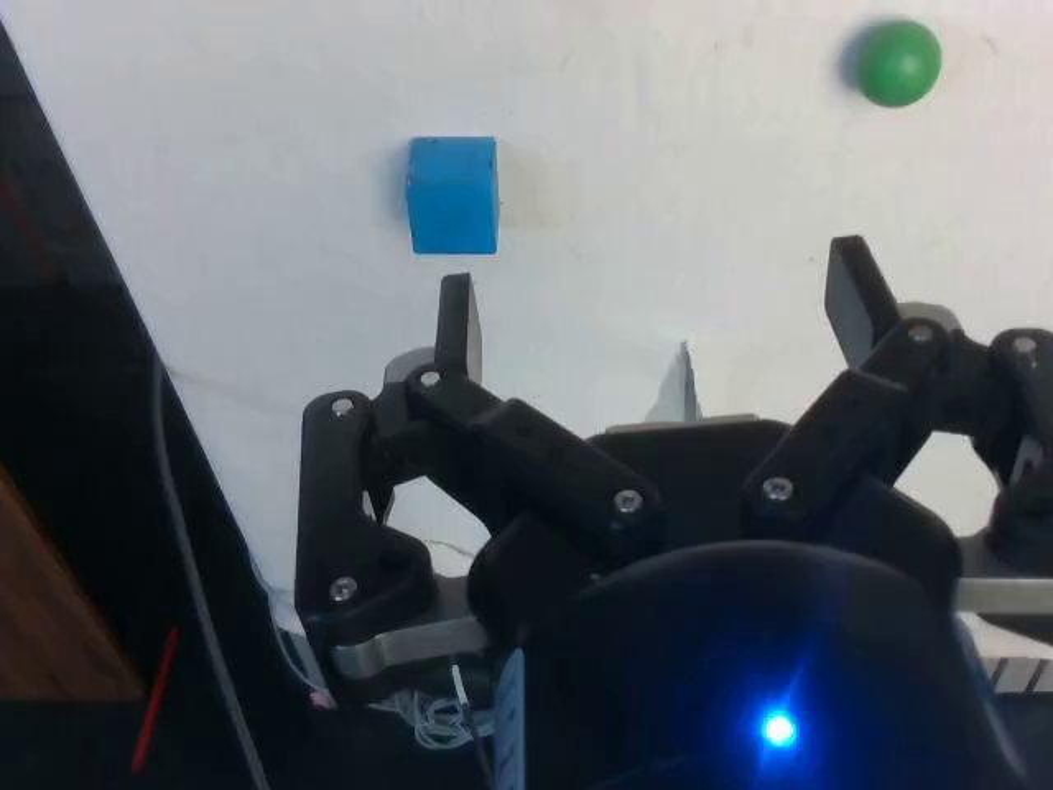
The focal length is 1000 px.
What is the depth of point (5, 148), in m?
1.534
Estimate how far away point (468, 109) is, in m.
0.580
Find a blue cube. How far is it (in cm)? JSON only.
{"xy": [451, 195], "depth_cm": 55.7}
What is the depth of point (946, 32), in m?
0.541
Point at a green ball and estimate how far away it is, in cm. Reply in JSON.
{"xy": [895, 63], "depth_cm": 51.9}
